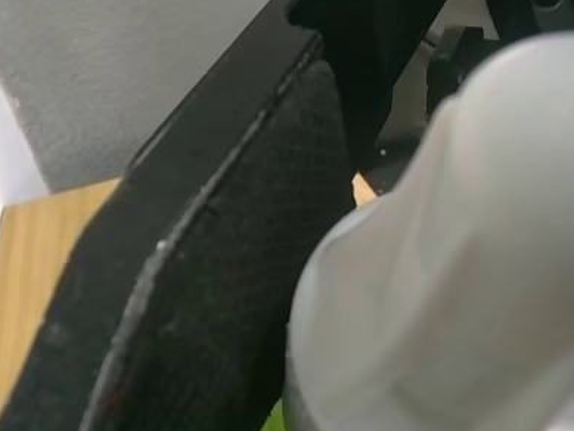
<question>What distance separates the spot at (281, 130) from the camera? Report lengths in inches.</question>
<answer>Around 2.3 inches</answer>
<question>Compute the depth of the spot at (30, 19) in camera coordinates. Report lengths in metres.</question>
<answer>Around 0.588 metres</answer>
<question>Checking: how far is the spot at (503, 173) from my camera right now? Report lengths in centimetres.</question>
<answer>Around 4.1 centimetres</answer>
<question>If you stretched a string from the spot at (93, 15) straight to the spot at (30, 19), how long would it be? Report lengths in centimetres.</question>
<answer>Around 5.9 centimetres</answer>
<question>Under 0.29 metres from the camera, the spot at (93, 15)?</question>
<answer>No</answer>
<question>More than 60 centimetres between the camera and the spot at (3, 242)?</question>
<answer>No</answer>
